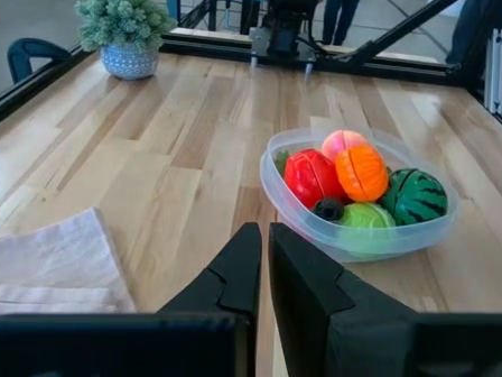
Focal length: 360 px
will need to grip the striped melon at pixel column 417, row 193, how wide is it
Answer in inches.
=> 2.2 inches.
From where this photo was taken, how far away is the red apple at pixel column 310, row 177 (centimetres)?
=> 33.9 centimetres.
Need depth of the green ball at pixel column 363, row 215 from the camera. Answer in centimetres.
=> 30.5 centimetres.
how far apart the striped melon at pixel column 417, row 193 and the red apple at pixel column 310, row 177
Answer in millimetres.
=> 92 millimetres.
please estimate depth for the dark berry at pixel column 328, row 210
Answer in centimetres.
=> 31.6 centimetres.
